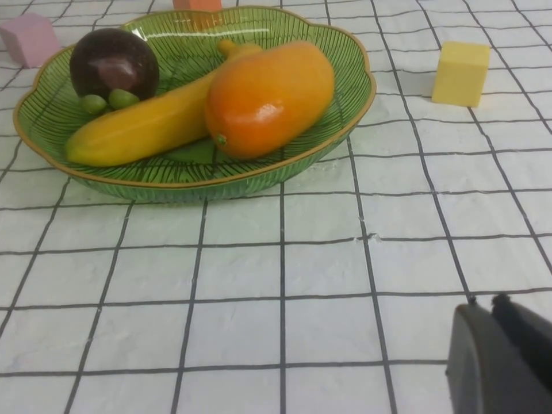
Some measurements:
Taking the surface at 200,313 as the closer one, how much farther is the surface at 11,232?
5.4 cm

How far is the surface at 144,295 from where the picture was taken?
27.9 cm

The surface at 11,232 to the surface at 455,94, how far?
32.3 cm

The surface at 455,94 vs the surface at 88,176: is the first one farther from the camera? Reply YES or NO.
YES

